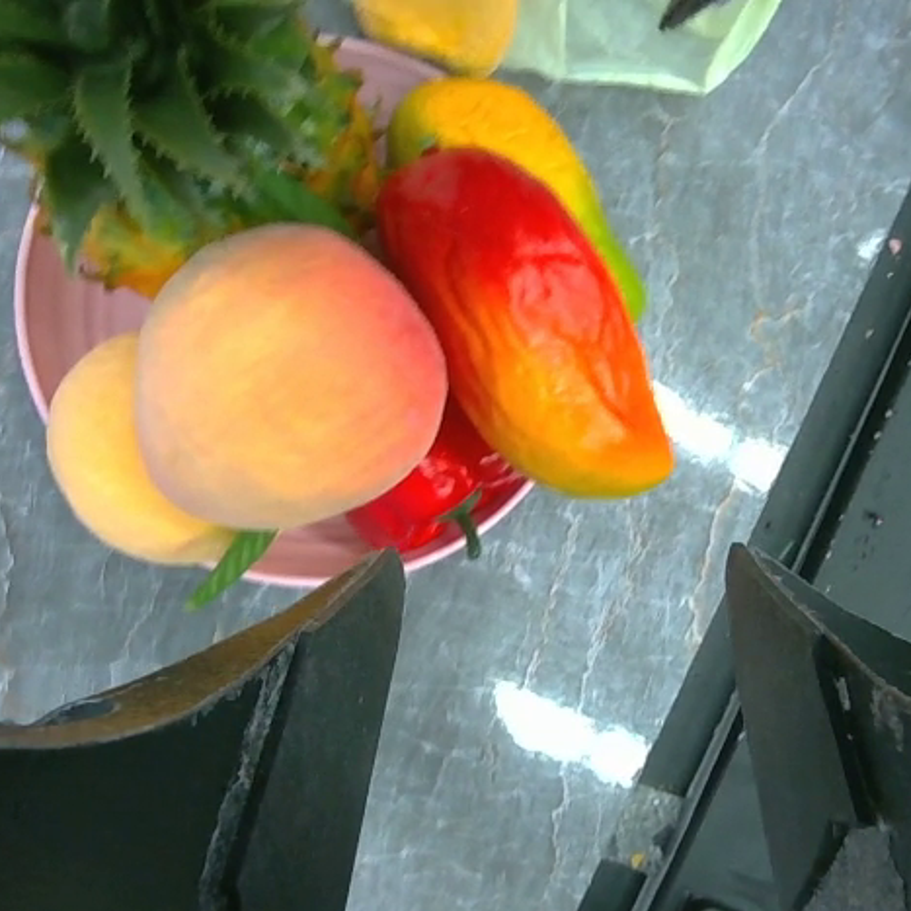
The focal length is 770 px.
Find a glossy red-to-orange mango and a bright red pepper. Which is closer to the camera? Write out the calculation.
Glossy red-to-orange mango: pixel (549, 375), depth ≈ 20.3 cm
Bright red pepper: pixel (463, 469), depth ≈ 24.2 cm
Compare the depths: 20.3 < 24.2
Answer: glossy red-to-orange mango
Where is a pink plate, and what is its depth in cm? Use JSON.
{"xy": [63, 313], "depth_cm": 26.7}
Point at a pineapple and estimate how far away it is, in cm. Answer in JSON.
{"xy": [176, 125], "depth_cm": 13.9}
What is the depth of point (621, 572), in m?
0.327
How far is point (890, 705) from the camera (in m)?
0.075
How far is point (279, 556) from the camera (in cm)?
27.7
